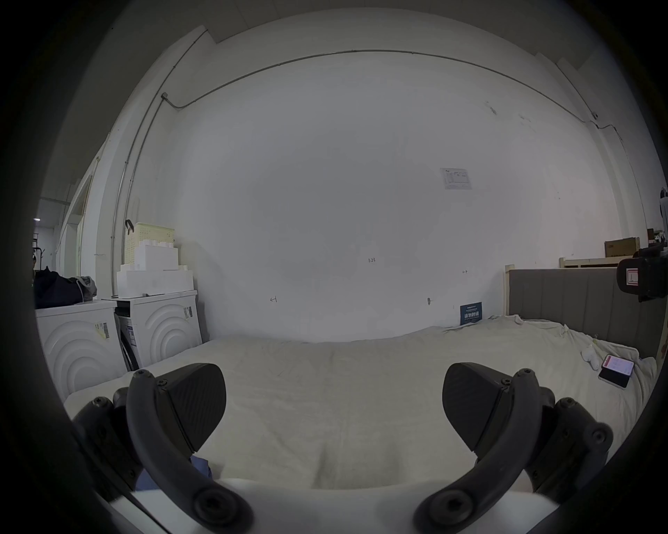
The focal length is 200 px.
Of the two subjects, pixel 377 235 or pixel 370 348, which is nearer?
pixel 370 348

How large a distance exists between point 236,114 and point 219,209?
98.9 centimetres

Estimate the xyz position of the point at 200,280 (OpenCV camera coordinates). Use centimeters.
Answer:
(-106.8, 10.1, 133.4)

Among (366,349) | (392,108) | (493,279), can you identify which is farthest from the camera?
(392,108)

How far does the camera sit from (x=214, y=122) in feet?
4.47

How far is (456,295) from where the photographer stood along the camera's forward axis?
3.637 ft

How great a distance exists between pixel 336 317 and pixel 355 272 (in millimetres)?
300

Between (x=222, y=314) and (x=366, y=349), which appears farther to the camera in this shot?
(x=222, y=314)

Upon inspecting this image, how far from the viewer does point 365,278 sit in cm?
118.0

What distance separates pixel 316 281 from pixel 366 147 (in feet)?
3.23

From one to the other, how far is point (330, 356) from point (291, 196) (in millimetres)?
1013

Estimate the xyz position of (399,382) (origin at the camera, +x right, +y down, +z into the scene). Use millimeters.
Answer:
(225, 395, 582)

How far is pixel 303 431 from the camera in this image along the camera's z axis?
0.38m

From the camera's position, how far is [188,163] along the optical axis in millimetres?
1384

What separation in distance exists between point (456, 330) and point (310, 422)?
37.40 inches

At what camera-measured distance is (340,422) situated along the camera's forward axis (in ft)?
1.37

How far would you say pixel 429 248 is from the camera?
1138 millimetres

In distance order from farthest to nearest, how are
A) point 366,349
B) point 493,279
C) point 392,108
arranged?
point 392,108
point 493,279
point 366,349

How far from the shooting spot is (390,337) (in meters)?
1.15

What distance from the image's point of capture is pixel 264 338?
4.091 feet

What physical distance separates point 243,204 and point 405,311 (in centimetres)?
133.0

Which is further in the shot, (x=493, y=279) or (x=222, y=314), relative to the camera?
(x=222, y=314)

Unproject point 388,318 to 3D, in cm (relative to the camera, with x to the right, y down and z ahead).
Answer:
(32.9, 31.5, 115.3)
